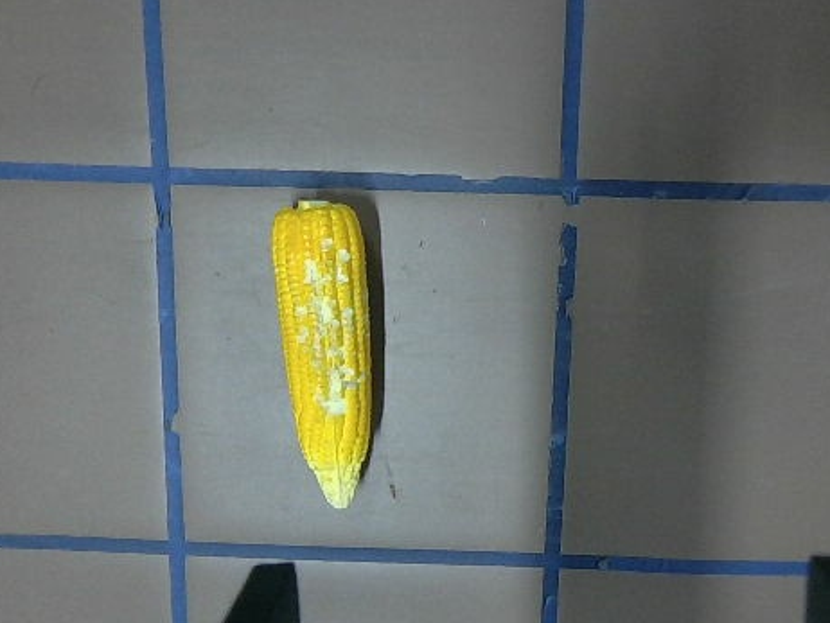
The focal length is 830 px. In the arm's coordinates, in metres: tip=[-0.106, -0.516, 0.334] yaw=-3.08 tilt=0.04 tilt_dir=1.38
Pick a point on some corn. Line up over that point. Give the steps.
Corn: at (329, 349)
Where the gripper would land: (511, 292)
Offset right in the image ~ -0.101 m
Offset up in the image ~ -0.022 m
Image right, in the arm's axes = (cos(yaw), sin(yaw)) = (cos(-3.08), sin(-3.08)) = (-0.998, -0.062)
Image up, in the arm's axes = (-sin(yaw), cos(yaw)) = (0.062, -0.998)
Move = offset right * image right + offset up * image up = -0.101 * (-0.998, -0.062) + (-0.022) * (0.062, -0.998) = (0.099, 0.028) m
New position = tip + move = (-0.106, -0.516) + (0.099, 0.028) = (-0.007, -0.488) m
Length of the move = sqrt(0.099**2 + 0.028**2) = 0.103 m
Already lined up (within 0.02 m)? 0.103 >= 0.02, so no
